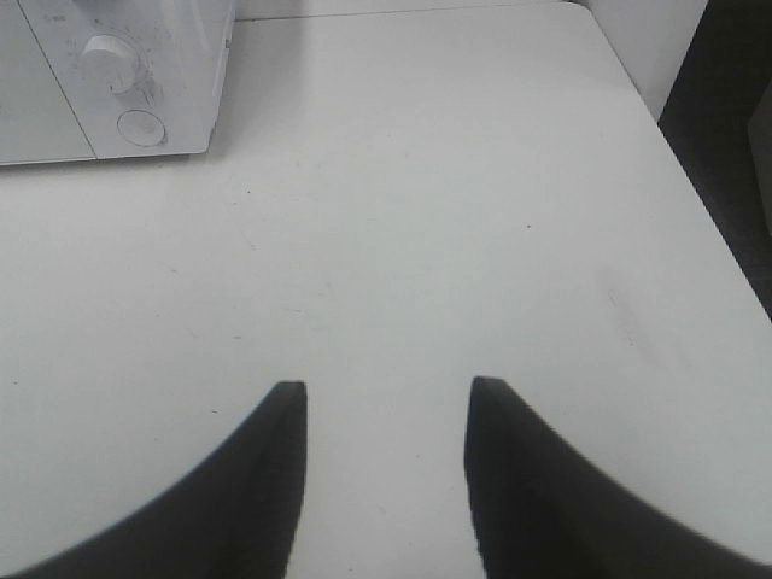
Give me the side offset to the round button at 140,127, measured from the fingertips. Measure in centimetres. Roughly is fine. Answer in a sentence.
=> The lateral move that lines the hand up with the round button at 140,127 is 19 cm left.
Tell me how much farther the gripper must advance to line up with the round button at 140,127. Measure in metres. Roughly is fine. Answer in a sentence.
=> The forward distance from the fingertips along the tool axis to the round button at 140,127 is 0.40 m.
